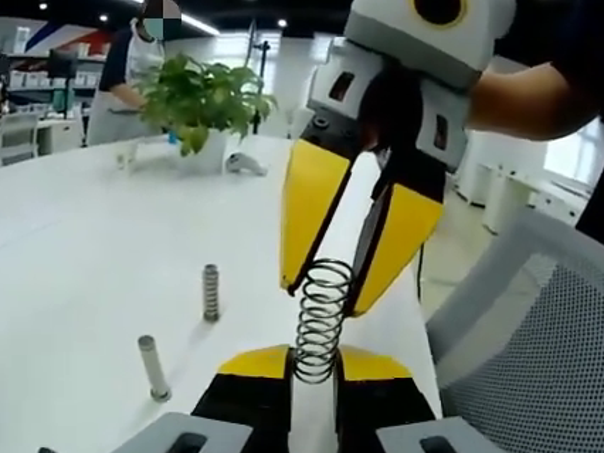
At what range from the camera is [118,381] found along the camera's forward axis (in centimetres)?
17.6

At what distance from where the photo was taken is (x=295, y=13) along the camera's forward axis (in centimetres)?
392.8

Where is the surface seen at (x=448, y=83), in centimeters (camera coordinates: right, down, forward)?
(7.8, -7.6, 13.4)

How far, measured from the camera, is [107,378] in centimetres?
17.4

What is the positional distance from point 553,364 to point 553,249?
4.05 inches

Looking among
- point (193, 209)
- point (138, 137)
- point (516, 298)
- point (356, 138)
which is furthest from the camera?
point (138, 137)

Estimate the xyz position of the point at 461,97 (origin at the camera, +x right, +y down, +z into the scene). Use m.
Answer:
(0.086, -0.070, 0.135)

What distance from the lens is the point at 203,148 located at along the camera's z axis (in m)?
0.748

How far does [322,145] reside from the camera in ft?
0.337

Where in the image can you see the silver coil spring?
(323, 320)

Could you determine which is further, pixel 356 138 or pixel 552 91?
pixel 552 91

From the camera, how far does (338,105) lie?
0.375 feet

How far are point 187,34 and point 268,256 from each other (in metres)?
5.835

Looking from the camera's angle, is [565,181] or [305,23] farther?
[305,23]

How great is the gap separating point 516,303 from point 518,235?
6.7 cm

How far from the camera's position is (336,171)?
9.8 centimetres

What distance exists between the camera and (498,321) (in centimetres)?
23.4

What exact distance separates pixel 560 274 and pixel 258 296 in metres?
0.300
